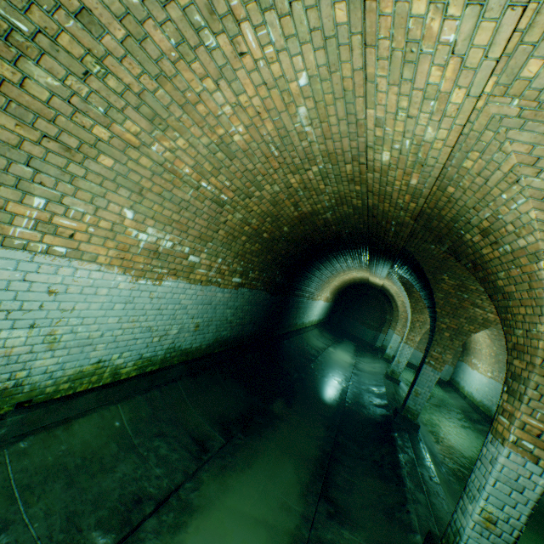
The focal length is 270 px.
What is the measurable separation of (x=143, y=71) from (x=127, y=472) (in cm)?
410

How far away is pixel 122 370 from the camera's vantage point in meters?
3.86

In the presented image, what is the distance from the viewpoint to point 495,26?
1.45 m

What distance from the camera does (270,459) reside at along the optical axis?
4.74 metres

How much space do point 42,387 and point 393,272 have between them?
11160 millimetres

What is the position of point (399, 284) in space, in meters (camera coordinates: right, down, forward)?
(5.69, 0.55, 12.18)

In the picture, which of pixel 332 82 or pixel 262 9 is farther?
pixel 332 82

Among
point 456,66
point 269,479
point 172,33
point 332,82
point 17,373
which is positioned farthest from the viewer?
point 269,479

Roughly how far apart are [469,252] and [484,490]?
302 cm

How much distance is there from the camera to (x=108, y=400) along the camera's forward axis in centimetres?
370

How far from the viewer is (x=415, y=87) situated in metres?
2.02

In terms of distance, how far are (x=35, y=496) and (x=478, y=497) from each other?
470 cm

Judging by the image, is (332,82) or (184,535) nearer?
(332,82)

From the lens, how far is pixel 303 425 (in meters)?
6.31

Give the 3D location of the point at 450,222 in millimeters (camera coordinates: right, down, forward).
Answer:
(2600, -723, 3953)

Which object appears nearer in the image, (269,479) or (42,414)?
(42,414)

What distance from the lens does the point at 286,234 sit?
6.09 m

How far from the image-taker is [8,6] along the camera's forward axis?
57.2 inches

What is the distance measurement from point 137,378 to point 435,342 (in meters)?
7.58

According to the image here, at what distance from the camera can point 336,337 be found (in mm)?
20516

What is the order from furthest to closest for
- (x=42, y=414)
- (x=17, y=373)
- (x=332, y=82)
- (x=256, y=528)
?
(x=256, y=528), (x=42, y=414), (x=17, y=373), (x=332, y=82)

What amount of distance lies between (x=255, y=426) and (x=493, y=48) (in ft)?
20.0

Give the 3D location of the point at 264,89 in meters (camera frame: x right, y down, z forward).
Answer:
(-0.07, -1.65, 2.46)
